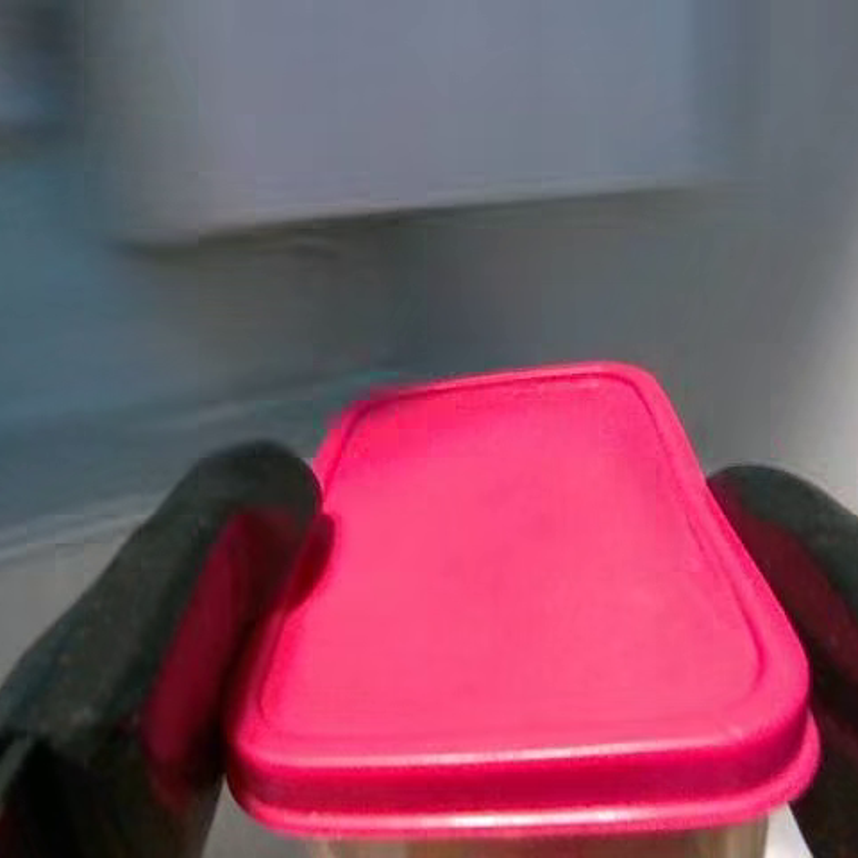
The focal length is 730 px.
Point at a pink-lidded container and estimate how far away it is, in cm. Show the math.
Position in the image: (528, 651)
Opposite edges: (276, 611), (780, 611)
Size in pixels = 780 − 276 = 504 px
Actual size ≈ 5.5 cm
Depth = focal length × actual size / size in pixels = 730 × 5.5 / 504 = 8.0 cm
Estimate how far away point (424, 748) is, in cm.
6.4
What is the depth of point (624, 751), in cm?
6.1
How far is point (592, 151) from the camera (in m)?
0.21
